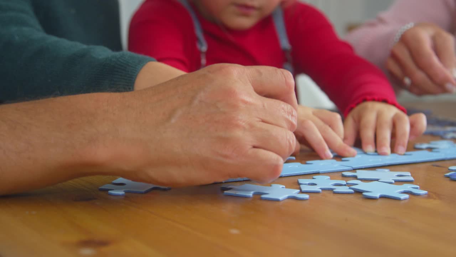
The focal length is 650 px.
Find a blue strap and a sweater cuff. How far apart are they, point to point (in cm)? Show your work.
Blue strap: pixel (283, 37), depth ≈ 85.4 cm
Sweater cuff: pixel (372, 99), depth ≈ 64.5 cm
Difference in the image plane ≈ 11.6 cm
Depth difference = 85.4 - 64.5 = 20.9 cm
Distance = √(difference in the image plane² + depth difference²) = √(11.6² + 20.9²) = 23.9 cm
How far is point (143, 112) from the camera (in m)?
0.43
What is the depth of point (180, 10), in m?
0.81
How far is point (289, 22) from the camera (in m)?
0.86
